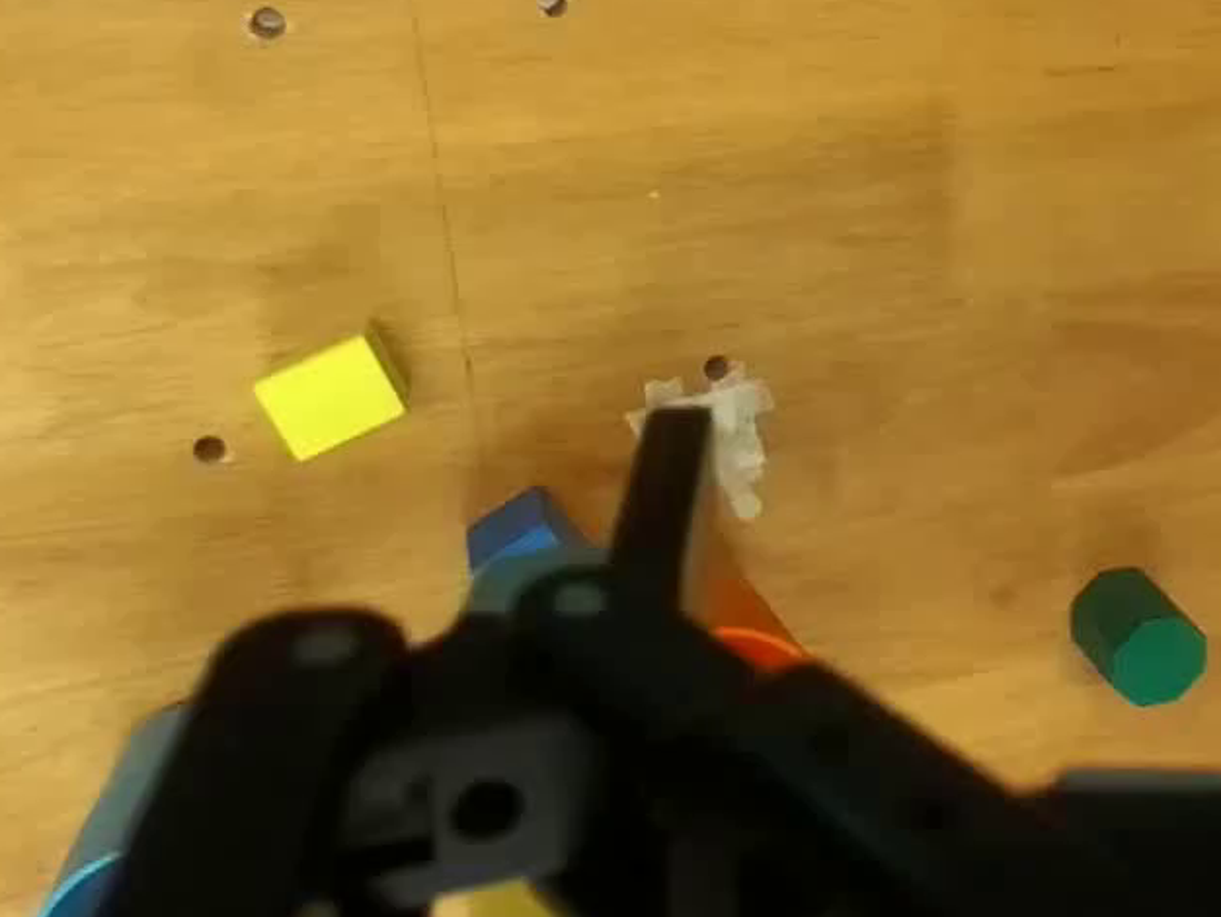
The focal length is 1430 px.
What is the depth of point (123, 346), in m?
0.424
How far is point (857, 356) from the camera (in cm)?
49.2
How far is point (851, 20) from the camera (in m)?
0.453
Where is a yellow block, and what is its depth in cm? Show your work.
Location: (328, 397)
Opposite edges: (269, 425), (400, 365)
Span in the image = √((400 − 269)² + (425 − 365)²) = 144 px
True span ≈ 4.1 cm
Distance from the camera = focal length × true span / span in the image = 1430 × 4.1 / 144 = 40.7 cm
